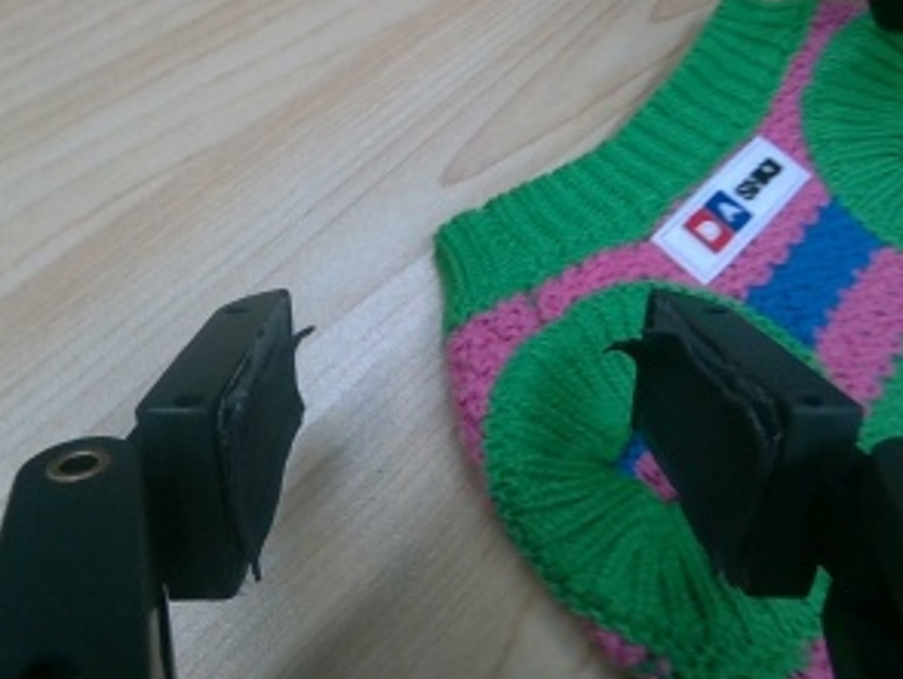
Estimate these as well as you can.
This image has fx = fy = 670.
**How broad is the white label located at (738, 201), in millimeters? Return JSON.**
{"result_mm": 15}

